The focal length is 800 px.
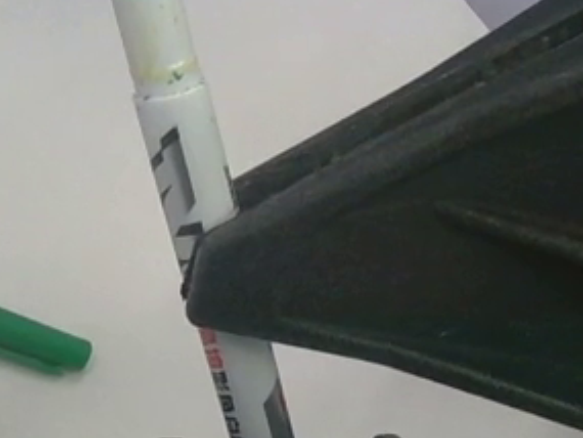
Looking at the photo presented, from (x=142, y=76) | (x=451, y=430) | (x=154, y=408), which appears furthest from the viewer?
(x=451, y=430)

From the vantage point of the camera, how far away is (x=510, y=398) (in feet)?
0.369

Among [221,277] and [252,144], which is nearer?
[221,277]

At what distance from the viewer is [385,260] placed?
10.8cm

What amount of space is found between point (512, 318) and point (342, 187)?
0.032 metres

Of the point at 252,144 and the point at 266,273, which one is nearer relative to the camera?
the point at 266,273

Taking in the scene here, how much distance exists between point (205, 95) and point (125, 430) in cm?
18.6

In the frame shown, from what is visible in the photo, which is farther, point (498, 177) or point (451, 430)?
point (451, 430)

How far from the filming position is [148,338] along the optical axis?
0.289 m

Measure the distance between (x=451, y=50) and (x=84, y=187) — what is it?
32.9 cm

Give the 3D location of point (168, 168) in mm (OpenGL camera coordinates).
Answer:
(-16, 6, -106)

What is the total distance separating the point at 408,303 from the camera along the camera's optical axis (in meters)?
0.111

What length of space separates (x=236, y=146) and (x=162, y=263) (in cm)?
8.3

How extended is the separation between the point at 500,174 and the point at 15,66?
0.255 m

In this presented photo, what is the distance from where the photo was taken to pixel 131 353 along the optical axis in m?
0.282

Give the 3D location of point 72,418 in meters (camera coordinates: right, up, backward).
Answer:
(-0.071, -0.065, -0.255)

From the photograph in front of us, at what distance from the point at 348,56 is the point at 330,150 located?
14.43 inches

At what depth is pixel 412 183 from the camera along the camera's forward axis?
4.11 inches

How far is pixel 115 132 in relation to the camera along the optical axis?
13.04 inches

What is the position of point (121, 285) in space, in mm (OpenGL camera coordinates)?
(-62, -25, -294)

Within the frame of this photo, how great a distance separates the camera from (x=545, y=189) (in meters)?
0.106

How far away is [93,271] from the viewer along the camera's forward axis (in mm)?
289

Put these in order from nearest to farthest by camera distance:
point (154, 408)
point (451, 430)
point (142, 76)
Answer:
point (142, 76) → point (154, 408) → point (451, 430)
